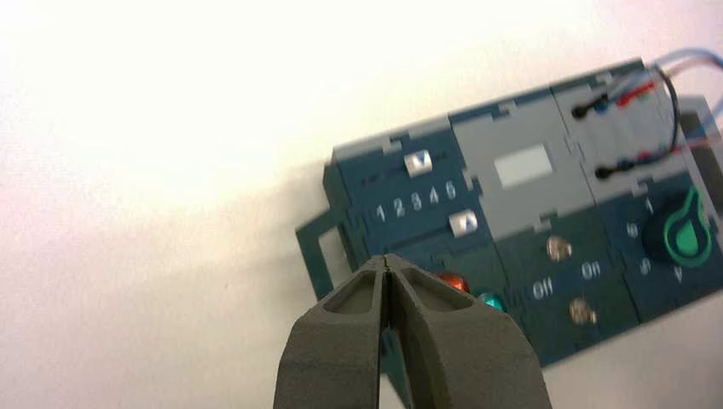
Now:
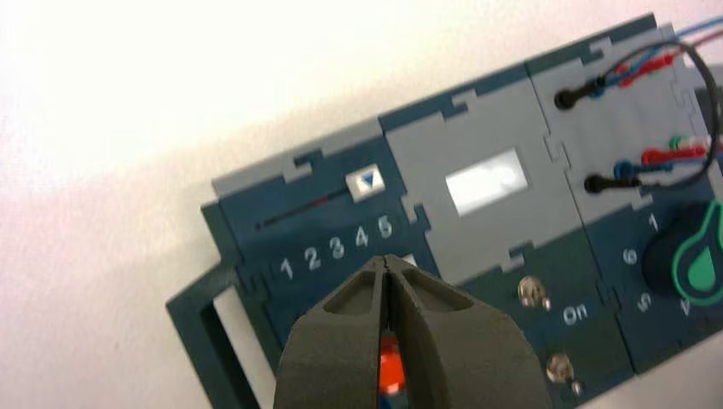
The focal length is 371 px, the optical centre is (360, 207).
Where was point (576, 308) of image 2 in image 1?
[592, 264]
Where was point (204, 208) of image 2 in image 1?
[326, 166]
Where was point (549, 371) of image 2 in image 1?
[572, 311]
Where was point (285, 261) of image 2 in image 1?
[379, 207]
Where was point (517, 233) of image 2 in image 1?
[546, 203]
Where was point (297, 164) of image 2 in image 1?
[392, 141]
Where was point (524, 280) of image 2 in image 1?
[551, 239]
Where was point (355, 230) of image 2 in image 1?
[429, 189]
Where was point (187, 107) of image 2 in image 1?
[296, 111]
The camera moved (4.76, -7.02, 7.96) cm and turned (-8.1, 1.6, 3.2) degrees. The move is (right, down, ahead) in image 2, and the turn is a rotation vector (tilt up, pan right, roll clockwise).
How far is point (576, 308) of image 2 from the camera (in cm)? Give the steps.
In image 1: (592, 264)
Lens distortion: small
Without the rotation = (592, 264) rotated by (8.1, -1.6, -3.2) degrees = (577, 198)
Disparity in y = 198 - 308 = -110 px
Pixels from centre = 198 - 207 = -9 px
Depth = (focal length × move down - pixels from centre × move ahead) / disparity = (371 × (-7.02) - (-9) × 7.96) / (-110) = (-2604.42 - (-71.64)) / (-110) = -2532.78 / (-110) = 23.0 cm
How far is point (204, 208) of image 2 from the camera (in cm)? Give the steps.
In image 1: (326, 166)
Lens distortion: small
Without the rotation = (326, 166) rotated by (8.1, -1.6, -3.2) degrees = (311, 114)
Disparity in x = 311 - 204 = 107 px
Pixels from centre = 311 - 360 = -49 px
Depth = (focal length × move right - pixels from centre × move ahead) / disparity = (371 × 4.76 - (-49) × 7.96) / 107 = (1765.96 - (-390.04)) / 107 = 2156 / 107 = 20.1 cm
